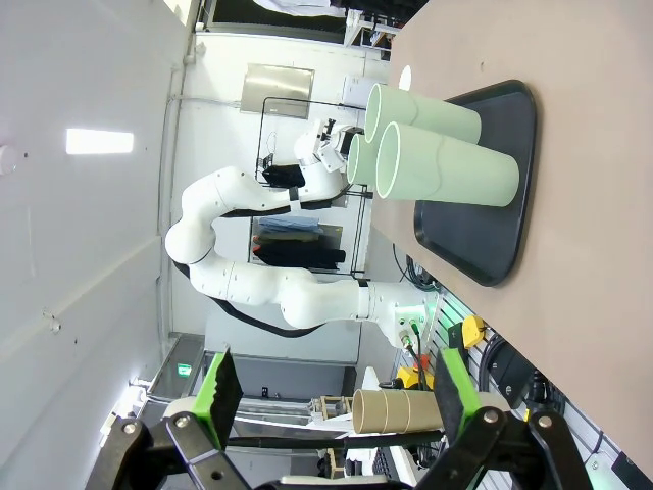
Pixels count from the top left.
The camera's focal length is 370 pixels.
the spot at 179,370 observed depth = 408.2 cm
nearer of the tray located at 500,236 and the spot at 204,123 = The tray located at 500,236
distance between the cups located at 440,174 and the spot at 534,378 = 35.4 cm
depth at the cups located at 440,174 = 37.6 cm
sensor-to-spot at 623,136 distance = 23.4 cm
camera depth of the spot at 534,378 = 48.7 cm
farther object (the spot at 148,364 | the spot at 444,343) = The spot at 148,364
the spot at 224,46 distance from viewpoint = 390.5 cm
